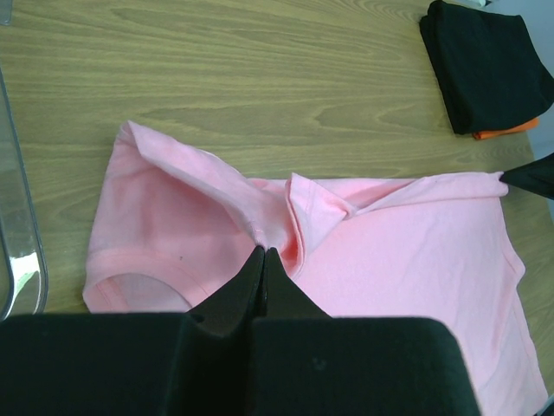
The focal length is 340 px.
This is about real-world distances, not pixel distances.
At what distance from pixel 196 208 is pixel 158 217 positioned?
1.23 inches

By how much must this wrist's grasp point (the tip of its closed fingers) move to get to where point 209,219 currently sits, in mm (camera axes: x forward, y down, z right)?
(138, -10, -53)

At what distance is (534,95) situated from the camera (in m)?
0.62

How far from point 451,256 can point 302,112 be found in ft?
0.95

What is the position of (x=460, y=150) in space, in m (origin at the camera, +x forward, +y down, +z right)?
(0.543, -0.101, 0.293)

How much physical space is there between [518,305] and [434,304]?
0.22 metres

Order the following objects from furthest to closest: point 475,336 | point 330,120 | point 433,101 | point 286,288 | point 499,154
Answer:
1. point 499,154
2. point 433,101
3. point 475,336
4. point 330,120
5. point 286,288

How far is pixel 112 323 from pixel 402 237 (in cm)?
42.8

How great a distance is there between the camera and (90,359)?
3.1 centimetres

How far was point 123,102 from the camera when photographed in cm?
27.9

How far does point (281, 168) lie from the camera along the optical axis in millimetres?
351

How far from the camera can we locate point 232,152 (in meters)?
0.32

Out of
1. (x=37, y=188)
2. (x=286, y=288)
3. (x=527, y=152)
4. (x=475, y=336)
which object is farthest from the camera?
(x=527, y=152)

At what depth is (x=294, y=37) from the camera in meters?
0.40

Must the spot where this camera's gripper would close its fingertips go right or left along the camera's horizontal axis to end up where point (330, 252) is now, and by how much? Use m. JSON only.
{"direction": "right", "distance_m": 0.060}

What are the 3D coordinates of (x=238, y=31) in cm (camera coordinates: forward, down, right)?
(35.5, -19.1, -4.3)

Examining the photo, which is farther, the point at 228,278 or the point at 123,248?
the point at 228,278

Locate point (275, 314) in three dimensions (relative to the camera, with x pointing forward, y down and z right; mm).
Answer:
(78, 23, -1)

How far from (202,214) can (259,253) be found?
0.538 ft

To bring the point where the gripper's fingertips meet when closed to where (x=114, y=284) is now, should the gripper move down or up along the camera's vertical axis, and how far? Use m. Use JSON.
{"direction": "down", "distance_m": 0.037}

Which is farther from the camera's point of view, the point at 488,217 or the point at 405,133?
the point at 488,217

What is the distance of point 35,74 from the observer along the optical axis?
9.82 inches

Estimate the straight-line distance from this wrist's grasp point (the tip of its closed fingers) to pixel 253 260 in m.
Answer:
0.03

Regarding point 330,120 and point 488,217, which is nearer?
point 330,120

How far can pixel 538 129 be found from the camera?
0.69m

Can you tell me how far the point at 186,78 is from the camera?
31.3 centimetres

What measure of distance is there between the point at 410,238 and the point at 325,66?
0.792 ft
